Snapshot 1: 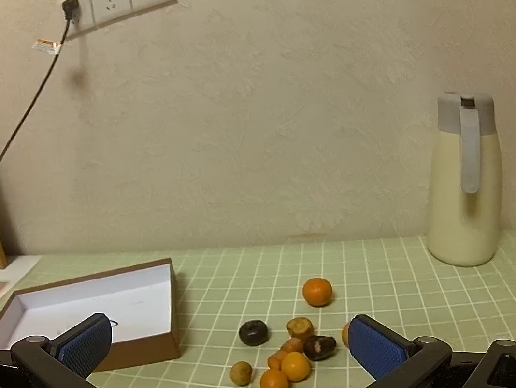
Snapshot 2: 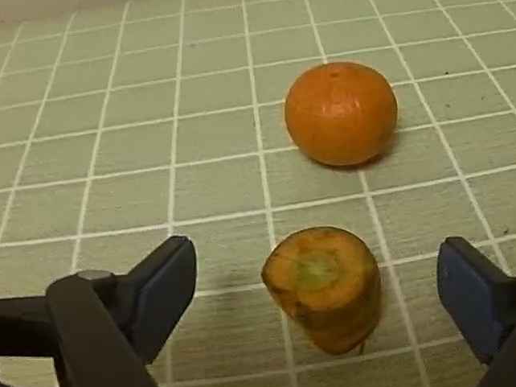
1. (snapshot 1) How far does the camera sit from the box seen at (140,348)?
44.3 cm.
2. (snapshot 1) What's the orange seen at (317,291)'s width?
4.6 cm.
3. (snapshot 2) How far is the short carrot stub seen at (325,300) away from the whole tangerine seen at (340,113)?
8.0 cm.
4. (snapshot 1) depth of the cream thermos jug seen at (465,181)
41.5 cm.
